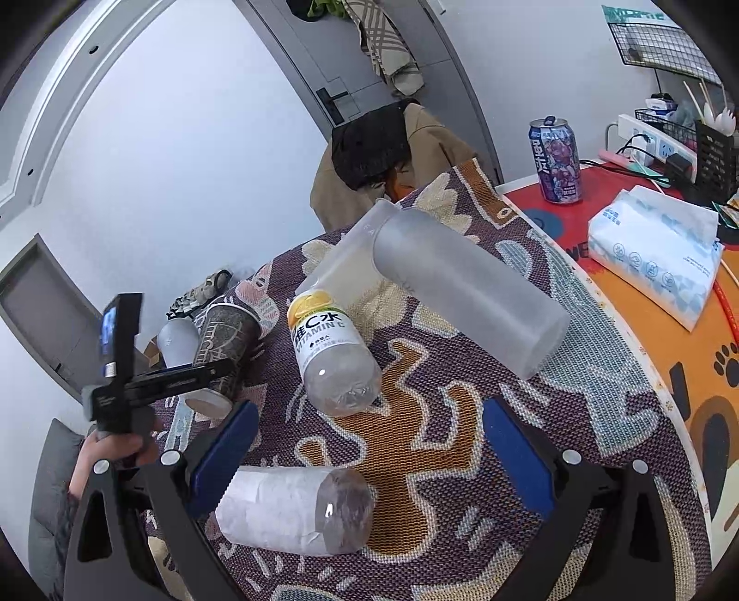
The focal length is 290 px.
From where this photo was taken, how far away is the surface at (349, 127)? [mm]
773mm.
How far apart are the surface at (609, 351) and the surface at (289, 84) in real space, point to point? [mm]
It's about 1686mm.
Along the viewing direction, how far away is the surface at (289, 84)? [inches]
Roughly 43in.
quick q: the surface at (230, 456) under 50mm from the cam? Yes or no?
No.
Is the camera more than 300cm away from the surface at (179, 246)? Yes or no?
No.
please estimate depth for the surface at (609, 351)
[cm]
16cm.
